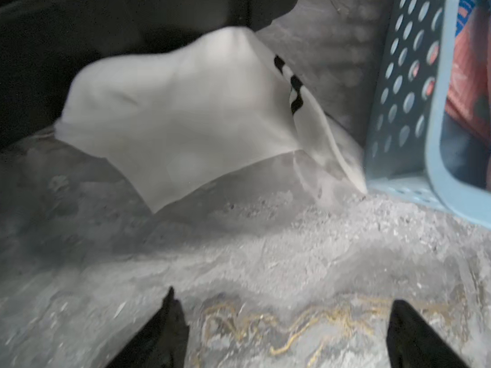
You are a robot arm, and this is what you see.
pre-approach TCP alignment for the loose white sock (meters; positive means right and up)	(-0.054, 0.030)
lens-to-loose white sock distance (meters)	0.167
